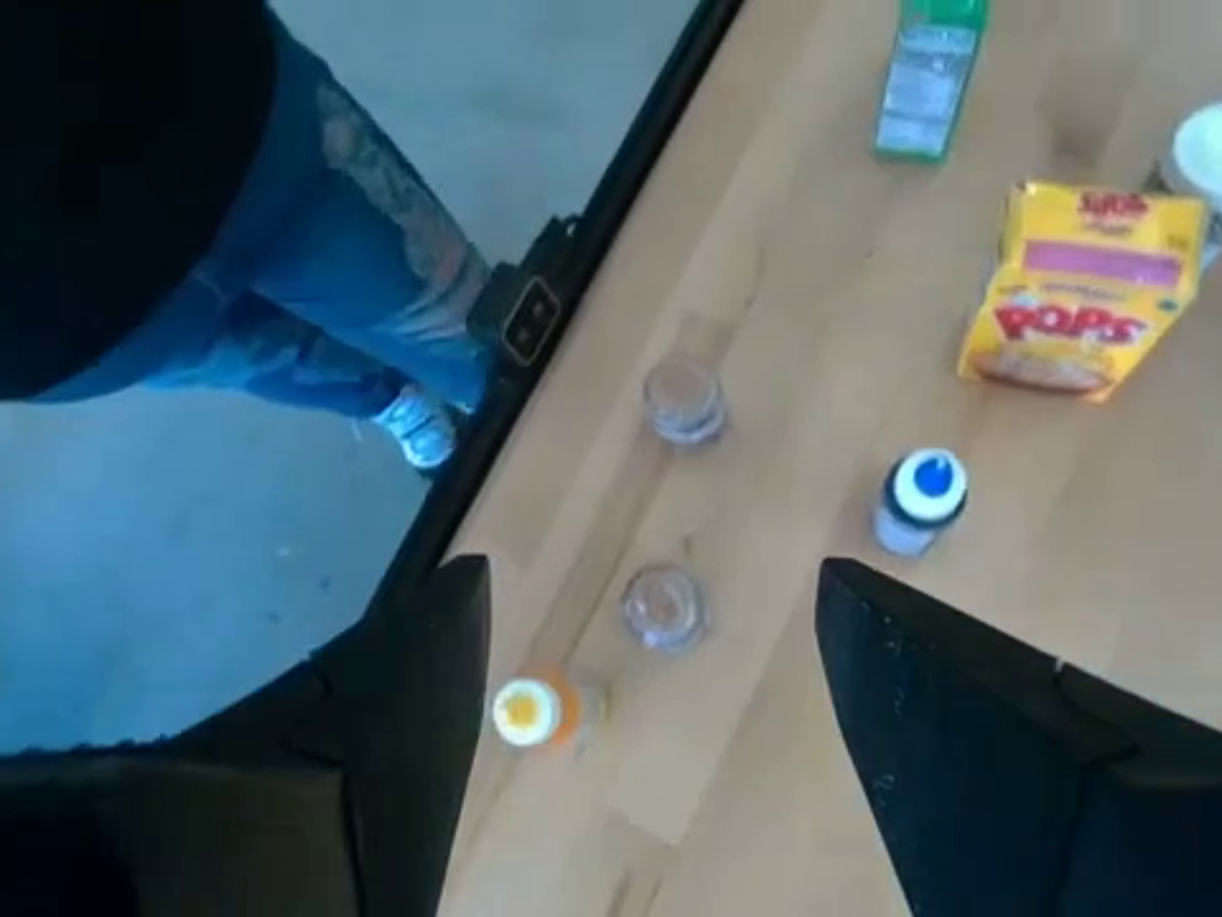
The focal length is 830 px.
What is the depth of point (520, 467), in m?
0.492
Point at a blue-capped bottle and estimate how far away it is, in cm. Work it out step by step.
Position in the image: (925, 487)
Edge pixels: (882, 489), (959, 515)
Size in the image = sqrt((959 - 882)^2 + (515 - 489)^2) = 81 px
Actual size ≈ 3.2 cm
Distance from the camera = focal length * actual size / size in the image = 830 * 3.2 / 81 = 32.8 cm
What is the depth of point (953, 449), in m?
0.434
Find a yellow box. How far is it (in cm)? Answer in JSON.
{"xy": [1093, 284], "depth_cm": 32.8}
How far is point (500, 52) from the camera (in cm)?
165.3
